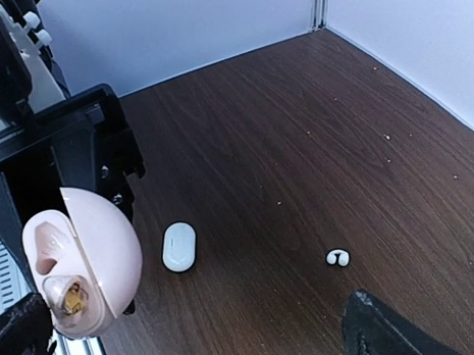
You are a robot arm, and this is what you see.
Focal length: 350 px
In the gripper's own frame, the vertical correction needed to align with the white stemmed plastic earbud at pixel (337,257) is 21.2 cm down.
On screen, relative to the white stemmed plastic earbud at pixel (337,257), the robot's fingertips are lower.
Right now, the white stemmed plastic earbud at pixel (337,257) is 36.3 cm from the gripper tips.
